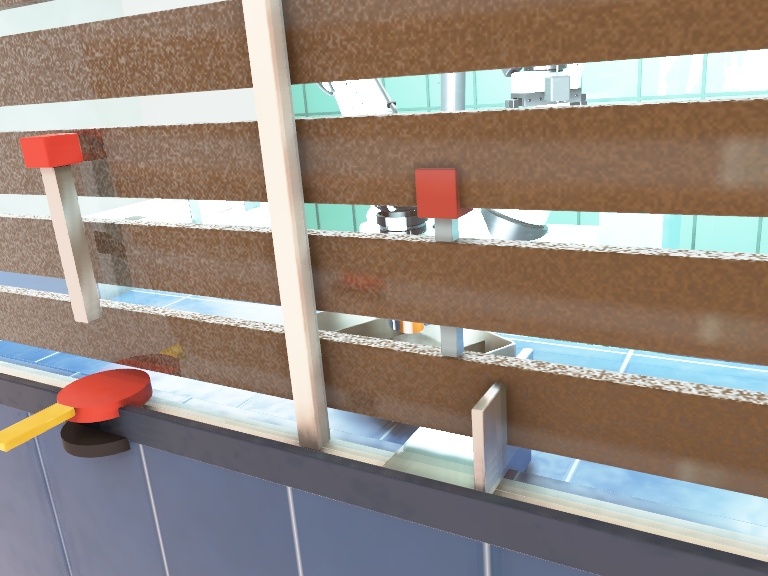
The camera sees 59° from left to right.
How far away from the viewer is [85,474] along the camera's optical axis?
0.811m

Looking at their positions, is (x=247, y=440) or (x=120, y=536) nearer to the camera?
(x=247, y=440)

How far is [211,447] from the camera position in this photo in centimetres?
67.5

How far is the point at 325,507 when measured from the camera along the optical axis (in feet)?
2.039

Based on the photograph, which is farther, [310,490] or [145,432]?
[145,432]

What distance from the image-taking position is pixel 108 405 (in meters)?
0.729

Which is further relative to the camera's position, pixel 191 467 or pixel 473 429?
pixel 191 467

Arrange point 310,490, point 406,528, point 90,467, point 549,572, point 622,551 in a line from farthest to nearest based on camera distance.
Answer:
point 90,467 → point 310,490 → point 406,528 → point 549,572 → point 622,551

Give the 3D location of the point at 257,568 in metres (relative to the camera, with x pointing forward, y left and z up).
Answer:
(0.700, 0.131, -0.290)

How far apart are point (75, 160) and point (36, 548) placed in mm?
570

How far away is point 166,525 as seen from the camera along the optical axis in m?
0.758

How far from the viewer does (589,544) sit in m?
0.494

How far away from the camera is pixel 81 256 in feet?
2.357

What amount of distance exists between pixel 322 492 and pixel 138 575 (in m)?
0.356

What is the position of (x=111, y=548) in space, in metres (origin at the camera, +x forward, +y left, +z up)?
(0.833, 0.336, -0.321)

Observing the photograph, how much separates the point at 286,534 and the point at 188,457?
13.1 centimetres

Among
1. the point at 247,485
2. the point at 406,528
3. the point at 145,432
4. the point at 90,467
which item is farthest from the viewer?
the point at 90,467

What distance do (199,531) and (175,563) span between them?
77 millimetres

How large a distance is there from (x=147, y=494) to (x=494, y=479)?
0.414 metres

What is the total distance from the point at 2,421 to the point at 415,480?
1.978ft

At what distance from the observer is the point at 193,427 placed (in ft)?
2.235

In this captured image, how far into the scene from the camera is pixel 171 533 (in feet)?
2.488

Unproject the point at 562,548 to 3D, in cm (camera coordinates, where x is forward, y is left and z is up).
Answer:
(50.6, -13.4, -19.5)
